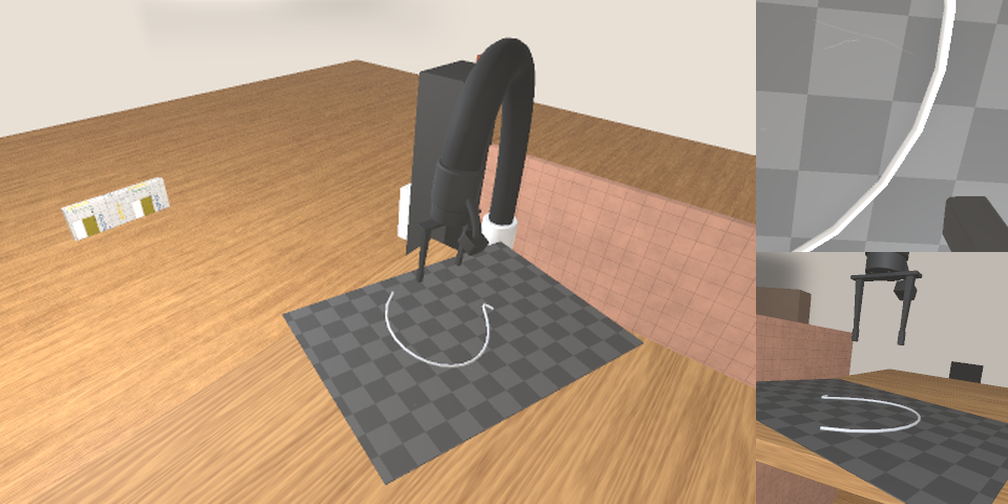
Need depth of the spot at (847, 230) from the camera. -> About 0.274 m
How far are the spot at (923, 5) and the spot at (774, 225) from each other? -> About 0.136 m
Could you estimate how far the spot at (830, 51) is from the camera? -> About 0.230 m
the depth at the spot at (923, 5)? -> About 0.230 m
